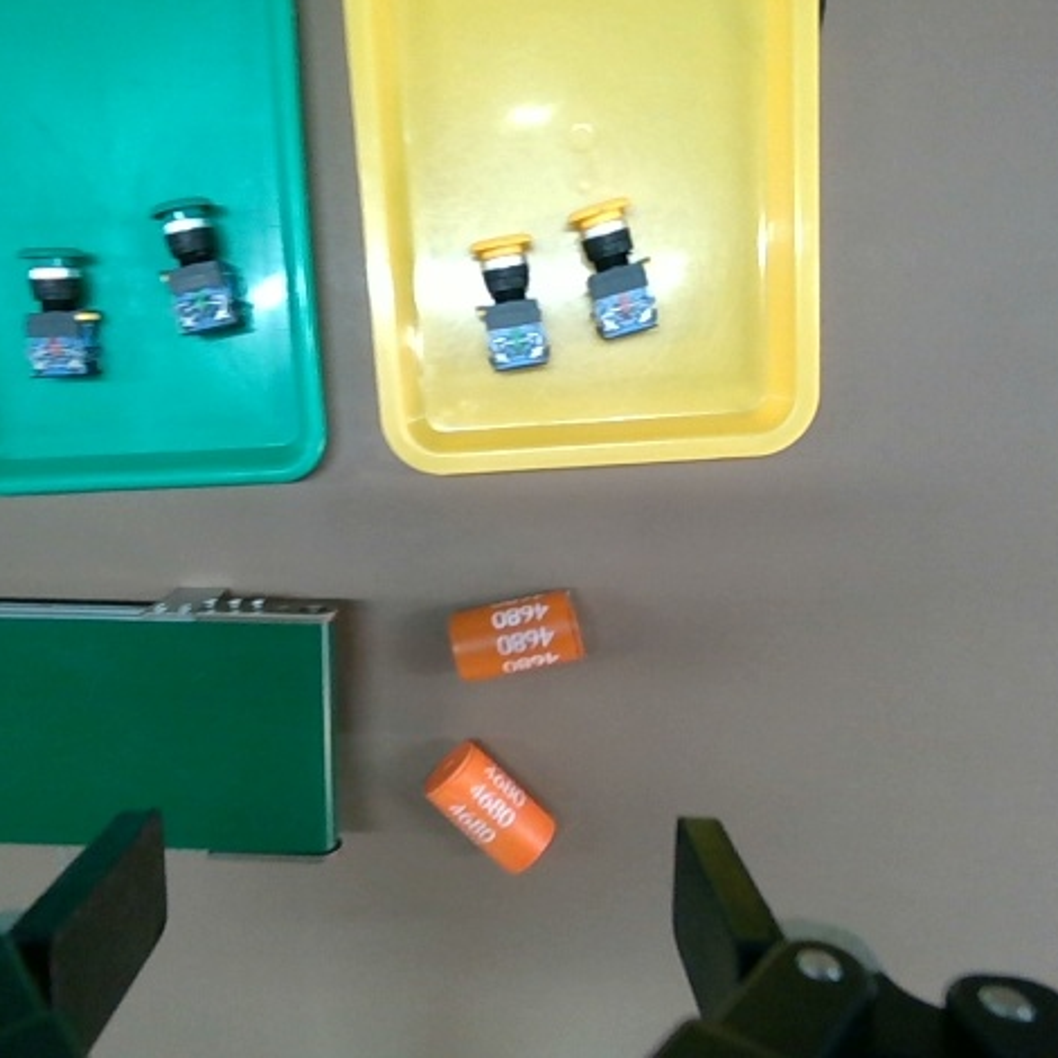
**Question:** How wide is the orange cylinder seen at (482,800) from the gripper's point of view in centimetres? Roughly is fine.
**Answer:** 5 cm

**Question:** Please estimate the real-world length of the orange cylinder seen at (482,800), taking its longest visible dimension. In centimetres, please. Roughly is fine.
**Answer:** 9 cm

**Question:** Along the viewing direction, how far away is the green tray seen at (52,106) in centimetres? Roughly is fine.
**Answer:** 54 cm

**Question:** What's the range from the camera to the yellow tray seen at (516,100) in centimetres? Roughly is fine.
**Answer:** 52 cm

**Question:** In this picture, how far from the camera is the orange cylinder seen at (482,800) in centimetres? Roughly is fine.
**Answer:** 57 cm

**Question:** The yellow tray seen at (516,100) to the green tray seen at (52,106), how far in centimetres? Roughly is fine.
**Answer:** 29 cm

